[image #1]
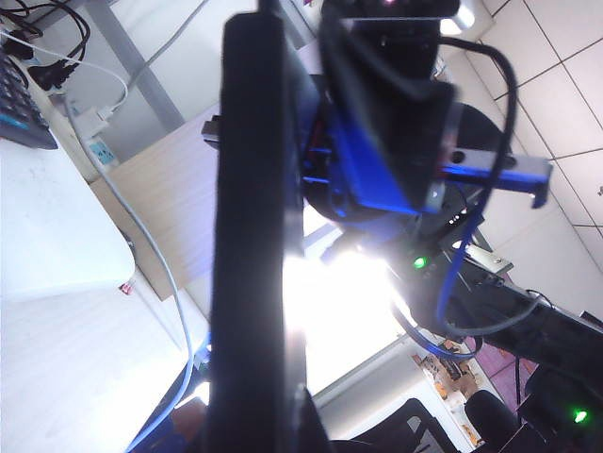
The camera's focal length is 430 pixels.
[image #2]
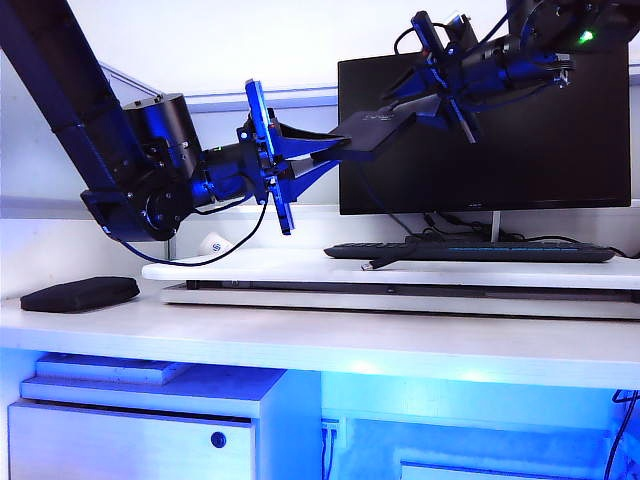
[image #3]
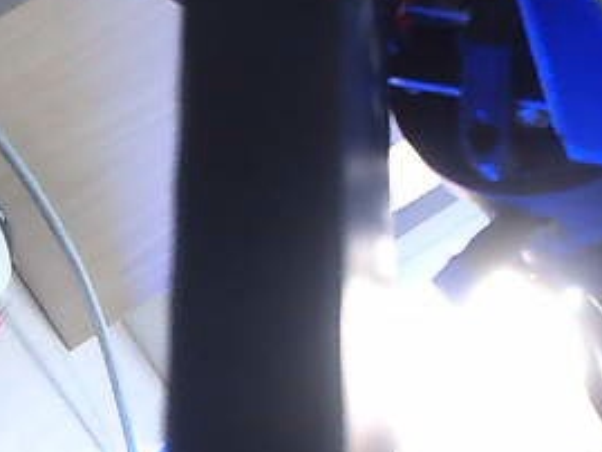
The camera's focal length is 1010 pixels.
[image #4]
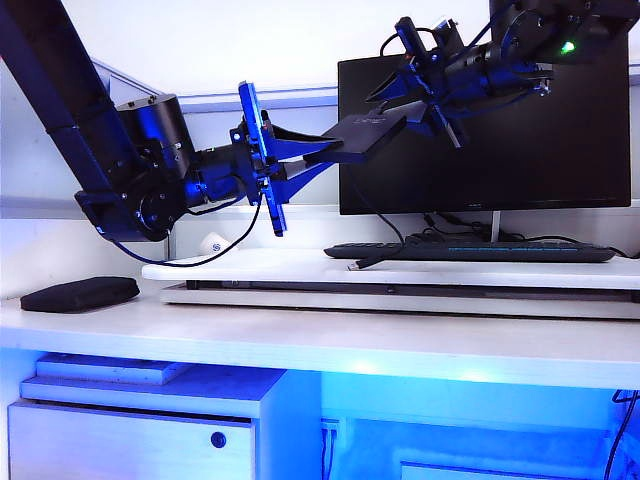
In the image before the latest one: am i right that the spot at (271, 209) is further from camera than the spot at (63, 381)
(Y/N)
N

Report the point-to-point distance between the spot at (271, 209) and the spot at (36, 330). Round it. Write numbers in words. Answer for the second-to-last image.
Two feet

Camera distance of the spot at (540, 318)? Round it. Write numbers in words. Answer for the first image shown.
One foot

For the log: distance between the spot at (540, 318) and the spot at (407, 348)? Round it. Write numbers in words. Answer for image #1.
Nine feet

